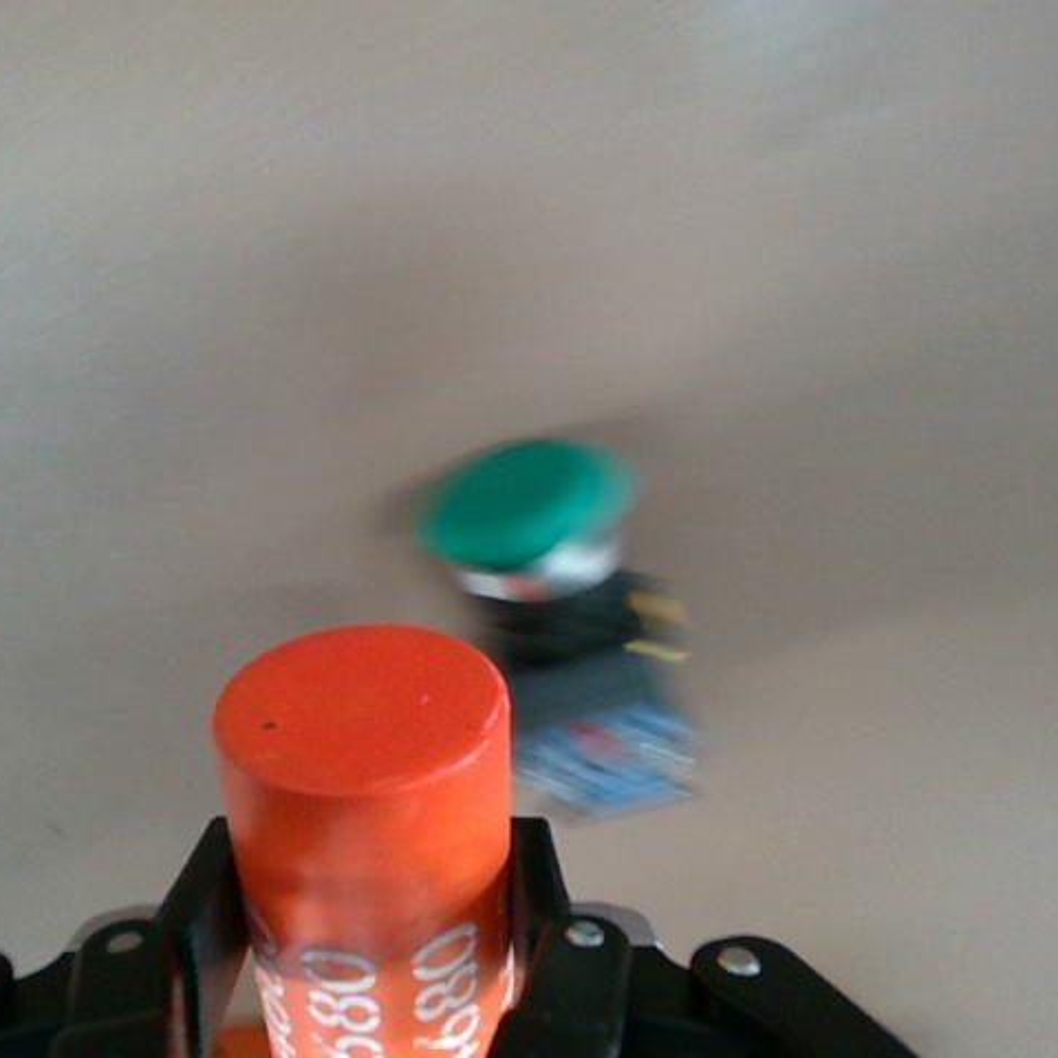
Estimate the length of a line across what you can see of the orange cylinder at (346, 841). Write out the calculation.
Real size ≈ 4.1 cm
Endpoints: (232, 841), (508, 841)
Apparent size = 508 - 232 = 276 px
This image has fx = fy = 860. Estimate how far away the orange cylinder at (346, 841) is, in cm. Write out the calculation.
Depth = focal length × real size / apparent size = 860 × 4.1 / 276 = 12.8 cm
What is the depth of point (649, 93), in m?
0.153
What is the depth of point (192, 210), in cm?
16.4
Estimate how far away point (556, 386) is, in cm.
17.9
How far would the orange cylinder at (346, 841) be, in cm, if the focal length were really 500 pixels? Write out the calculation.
Depth = focal length × real size / apparent size = 500 × 4.1 / 276 = 7.4 cm
